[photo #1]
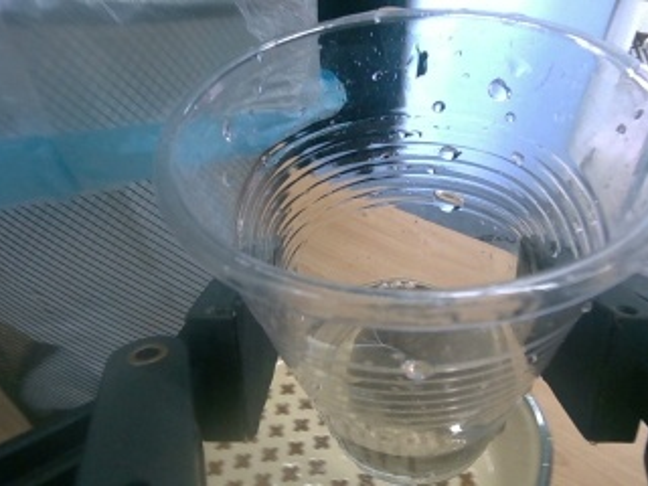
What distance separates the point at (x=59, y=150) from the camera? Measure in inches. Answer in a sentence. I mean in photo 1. The point at (x=59, y=150) lies at roughly 6.2 inches from the camera.
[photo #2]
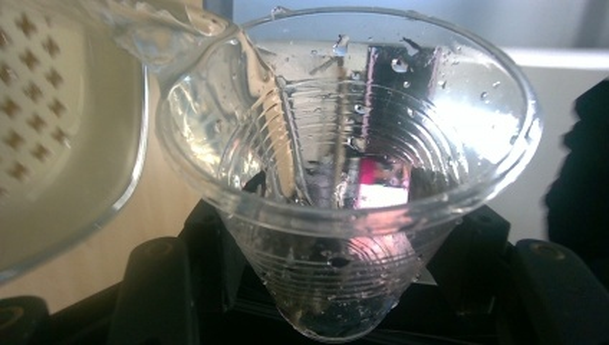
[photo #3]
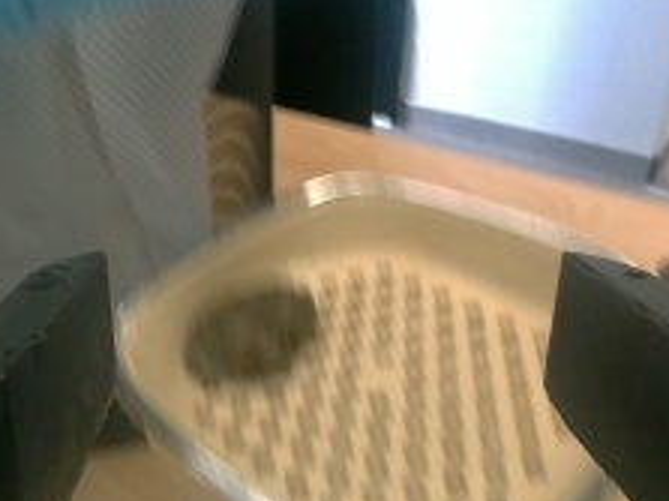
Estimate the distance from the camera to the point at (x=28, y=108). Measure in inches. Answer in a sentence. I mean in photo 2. The point at (x=28, y=108) lies at roughly 5.0 inches from the camera.
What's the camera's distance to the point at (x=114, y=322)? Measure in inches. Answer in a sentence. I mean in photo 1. The estimated depth of the point at (x=114, y=322) from the camera is 10.2 inches.
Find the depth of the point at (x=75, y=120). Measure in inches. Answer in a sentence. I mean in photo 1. The camera's distance to the point at (x=75, y=120) comes out to 6.3 inches.
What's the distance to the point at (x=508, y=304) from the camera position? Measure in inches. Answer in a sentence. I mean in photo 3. The point at (x=508, y=304) lies at roughly 9.3 inches from the camera.
